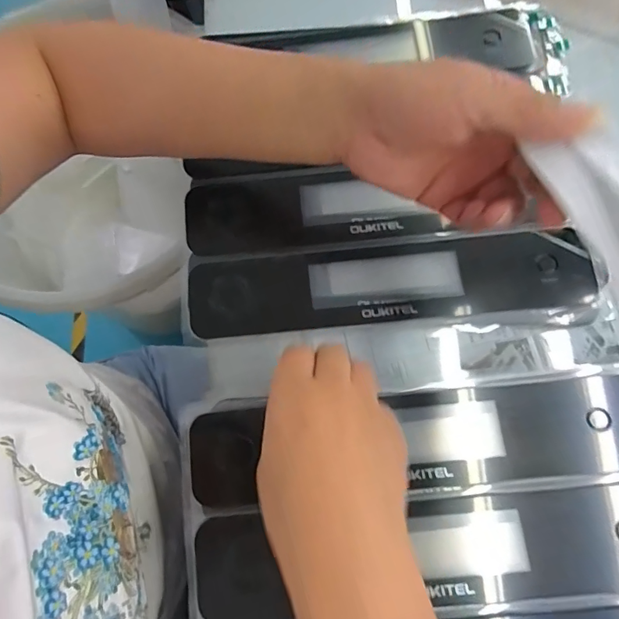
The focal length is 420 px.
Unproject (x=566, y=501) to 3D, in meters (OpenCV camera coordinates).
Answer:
(0.168, 0.128, 0.297)

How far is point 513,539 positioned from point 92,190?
32.45 inches

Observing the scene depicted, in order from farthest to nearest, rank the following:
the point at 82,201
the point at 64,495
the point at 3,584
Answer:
the point at 82,201, the point at 64,495, the point at 3,584

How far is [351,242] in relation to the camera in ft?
1.171

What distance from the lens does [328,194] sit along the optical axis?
0.367 m

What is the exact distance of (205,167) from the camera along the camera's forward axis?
36.3 cm

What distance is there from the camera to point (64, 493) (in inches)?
8.29

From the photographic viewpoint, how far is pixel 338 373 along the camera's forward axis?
0.793ft

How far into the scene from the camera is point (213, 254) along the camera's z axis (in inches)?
13.71

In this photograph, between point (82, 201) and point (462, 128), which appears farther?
point (82, 201)

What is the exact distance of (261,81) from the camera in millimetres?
254

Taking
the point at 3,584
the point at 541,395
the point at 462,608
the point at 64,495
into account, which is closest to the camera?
the point at 3,584

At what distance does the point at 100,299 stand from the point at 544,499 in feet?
1.786

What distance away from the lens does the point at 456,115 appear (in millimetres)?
229

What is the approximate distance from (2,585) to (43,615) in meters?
0.036

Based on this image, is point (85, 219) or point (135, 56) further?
point (85, 219)

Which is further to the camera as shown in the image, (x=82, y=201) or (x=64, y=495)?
(x=82, y=201)

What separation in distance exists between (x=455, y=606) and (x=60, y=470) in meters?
0.258

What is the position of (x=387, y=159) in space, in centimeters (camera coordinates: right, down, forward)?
(4.4, -8.8, 26.3)

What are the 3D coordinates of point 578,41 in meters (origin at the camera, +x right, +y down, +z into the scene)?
(0.250, -0.253, 0.447)

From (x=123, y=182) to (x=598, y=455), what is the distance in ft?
2.637

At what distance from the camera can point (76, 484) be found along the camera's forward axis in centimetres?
21.9

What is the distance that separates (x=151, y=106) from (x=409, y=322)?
23.9 centimetres
